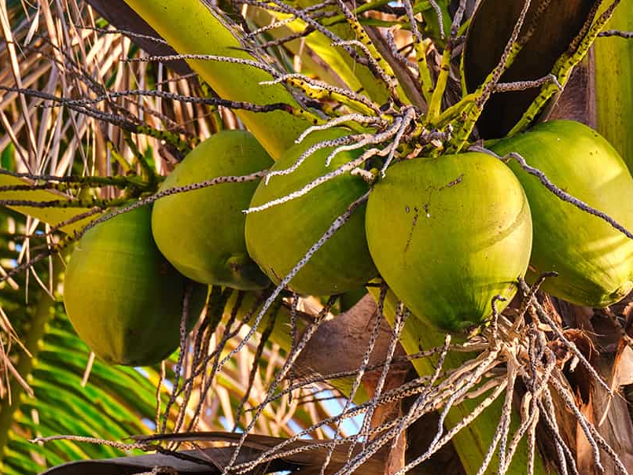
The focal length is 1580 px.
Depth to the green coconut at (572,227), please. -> The camera is 186.7 cm from the green coconut at (572,227).
